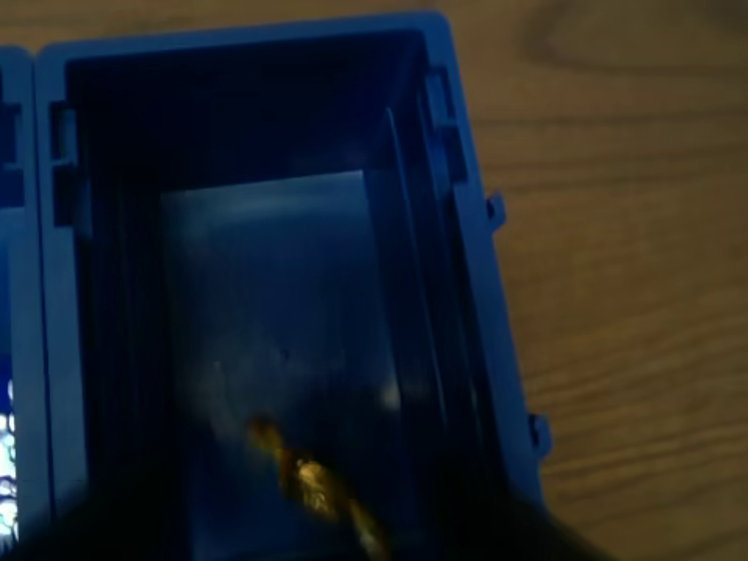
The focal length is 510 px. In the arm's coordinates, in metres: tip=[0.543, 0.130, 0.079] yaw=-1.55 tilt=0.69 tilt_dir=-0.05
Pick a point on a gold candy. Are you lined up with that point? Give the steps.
Gold candy: at (309, 477)
Spot straight below the gripper: (295, 416)
Gap right in the image ≈ 0.006 m
Gap up in the image ≈ -0.020 m
Image right, in the arm's axes = (cos(yaw), sin(yaw)) = (cos(-1.55), sin(-1.55)) = (0.021, -1.000)
Image up, in the arm's axes = (-sin(yaw), cos(yaw)) = (1.000, 0.021)
Move = gap right · image right + gap up · image up = 0.006 · (0.021, -1.000) + (-0.020) · (1.000, 0.021) = (-0.020, -0.006) m
Goal = tip + move = (0.543, 0.130) + (-0.020, -0.006) = (0.523, 0.124) m
Length of the move = √((-0.020)² + (-0.006)²) = 0.021 m
Lined up (within 0.02 m)? 0.021 ≥ 0.02, so no
